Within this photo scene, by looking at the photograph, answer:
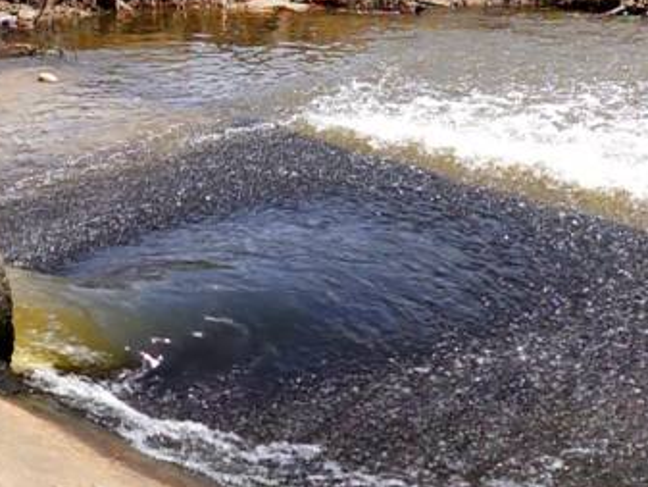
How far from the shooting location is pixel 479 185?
8.29m

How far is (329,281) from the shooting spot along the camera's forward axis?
21.9 feet

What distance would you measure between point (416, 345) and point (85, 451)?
1.93 m

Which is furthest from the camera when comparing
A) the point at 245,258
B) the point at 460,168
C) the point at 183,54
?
the point at 183,54

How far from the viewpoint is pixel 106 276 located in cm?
669

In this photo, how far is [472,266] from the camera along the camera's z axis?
6.85 metres

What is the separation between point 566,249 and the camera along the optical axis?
23.1ft

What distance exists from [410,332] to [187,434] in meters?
1.48

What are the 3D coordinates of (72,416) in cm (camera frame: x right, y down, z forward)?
(-107, 74, 508)

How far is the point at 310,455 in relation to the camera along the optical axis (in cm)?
485

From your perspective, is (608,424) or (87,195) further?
(87,195)

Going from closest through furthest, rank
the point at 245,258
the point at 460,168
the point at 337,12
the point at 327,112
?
1. the point at 245,258
2. the point at 460,168
3. the point at 327,112
4. the point at 337,12

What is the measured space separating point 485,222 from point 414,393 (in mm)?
2421

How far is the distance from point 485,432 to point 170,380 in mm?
1526

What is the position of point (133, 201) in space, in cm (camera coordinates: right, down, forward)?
(-129, -29, 800)

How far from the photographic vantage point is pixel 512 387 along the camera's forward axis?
5.41 metres

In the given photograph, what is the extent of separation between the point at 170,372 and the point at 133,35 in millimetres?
9619

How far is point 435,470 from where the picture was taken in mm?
4706

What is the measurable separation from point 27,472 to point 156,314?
2.14 metres

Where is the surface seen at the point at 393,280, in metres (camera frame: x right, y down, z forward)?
(0.40, 0.21, 6.71)

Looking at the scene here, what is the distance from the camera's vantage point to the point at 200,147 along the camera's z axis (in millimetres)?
9284

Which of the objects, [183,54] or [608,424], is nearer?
[608,424]
